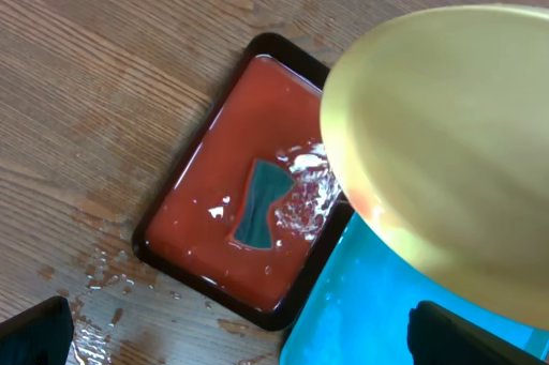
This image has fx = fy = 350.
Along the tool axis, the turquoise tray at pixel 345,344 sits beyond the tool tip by 21.4 centimetres.
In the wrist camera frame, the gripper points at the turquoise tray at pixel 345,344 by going down.
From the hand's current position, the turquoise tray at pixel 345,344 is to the right.
